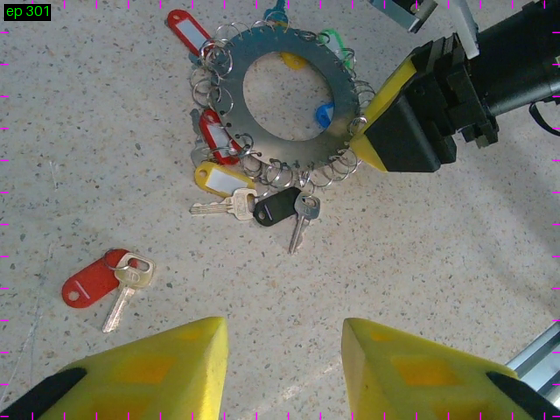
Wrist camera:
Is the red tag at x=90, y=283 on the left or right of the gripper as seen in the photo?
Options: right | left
left
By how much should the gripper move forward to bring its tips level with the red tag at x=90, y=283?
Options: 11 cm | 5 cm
11 cm
